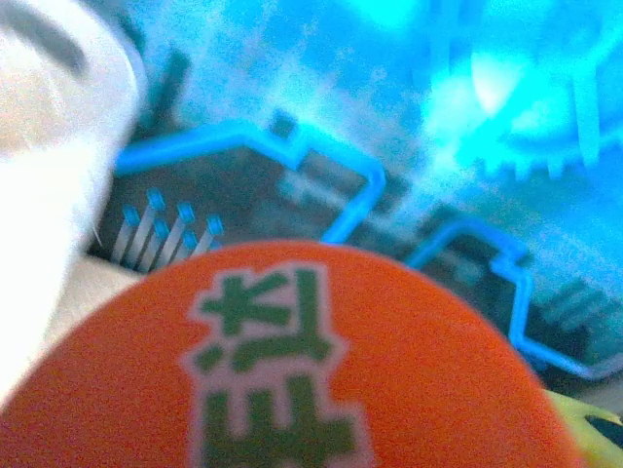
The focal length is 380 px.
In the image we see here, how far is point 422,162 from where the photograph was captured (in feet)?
1.341

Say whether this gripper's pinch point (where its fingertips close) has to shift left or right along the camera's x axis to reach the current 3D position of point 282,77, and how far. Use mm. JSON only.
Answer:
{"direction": "left", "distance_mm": 28}

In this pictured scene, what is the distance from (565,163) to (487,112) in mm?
117

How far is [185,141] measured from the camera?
1.291 ft

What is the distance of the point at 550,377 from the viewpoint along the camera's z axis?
69.4 centimetres

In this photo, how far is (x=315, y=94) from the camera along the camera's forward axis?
0.362m

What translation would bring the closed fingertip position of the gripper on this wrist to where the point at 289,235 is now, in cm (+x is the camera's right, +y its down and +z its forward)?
(-2.9, -3.2, 38.2)

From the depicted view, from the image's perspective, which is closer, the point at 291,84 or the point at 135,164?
the point at 291,84

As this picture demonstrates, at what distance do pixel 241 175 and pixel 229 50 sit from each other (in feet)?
0.428

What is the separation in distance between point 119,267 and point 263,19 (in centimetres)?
36.0

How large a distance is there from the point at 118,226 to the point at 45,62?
20.9cm

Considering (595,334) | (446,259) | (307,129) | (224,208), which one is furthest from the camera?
(595,334)

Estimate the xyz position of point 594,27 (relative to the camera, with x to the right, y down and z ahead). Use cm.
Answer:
(24.4, -17.7, 32.4)

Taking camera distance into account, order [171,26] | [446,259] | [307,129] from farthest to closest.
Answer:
[446,259]
[307,129]
[171,26]

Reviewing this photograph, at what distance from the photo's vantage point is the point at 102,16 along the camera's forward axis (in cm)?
31.6

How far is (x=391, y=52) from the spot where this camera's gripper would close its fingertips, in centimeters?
32.1

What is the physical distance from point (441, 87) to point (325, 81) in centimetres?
11.0

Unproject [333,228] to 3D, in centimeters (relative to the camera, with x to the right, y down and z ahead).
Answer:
(2.7, -0.6, 46.8)

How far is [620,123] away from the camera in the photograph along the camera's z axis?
1.244 feet

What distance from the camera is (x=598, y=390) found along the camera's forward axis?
2.353 ft

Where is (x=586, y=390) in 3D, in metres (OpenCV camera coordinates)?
(0.531, 0.303, 0.723)

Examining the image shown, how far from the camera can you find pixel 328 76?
13.82 inches

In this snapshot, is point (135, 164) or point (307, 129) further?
point (135, 164)

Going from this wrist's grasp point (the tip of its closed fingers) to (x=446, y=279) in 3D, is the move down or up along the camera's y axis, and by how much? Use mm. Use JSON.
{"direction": "down", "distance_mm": 30}

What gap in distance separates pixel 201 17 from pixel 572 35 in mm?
323

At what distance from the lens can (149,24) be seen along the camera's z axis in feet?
1.057

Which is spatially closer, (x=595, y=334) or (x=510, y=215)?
(x=510, y=215)
